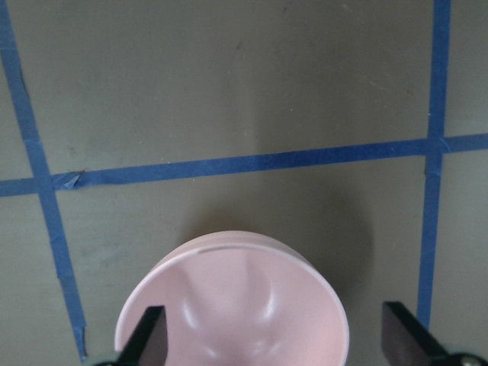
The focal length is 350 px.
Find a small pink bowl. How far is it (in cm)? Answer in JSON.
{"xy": [246, 301], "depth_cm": 23.0}
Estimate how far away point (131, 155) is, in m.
0.206
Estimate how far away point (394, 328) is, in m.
0.133
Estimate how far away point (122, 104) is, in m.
0.198
